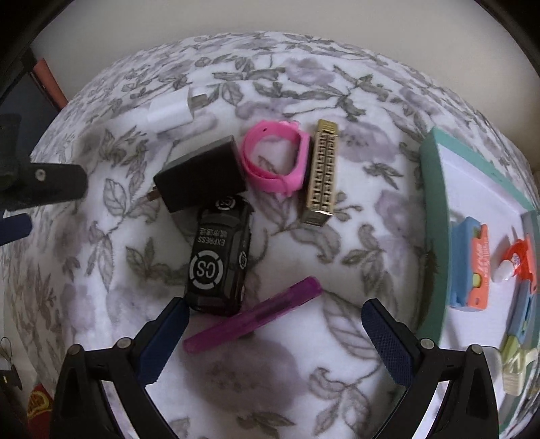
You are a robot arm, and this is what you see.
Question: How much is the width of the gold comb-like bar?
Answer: 1.7 cm

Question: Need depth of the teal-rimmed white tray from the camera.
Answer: 11.3 cm

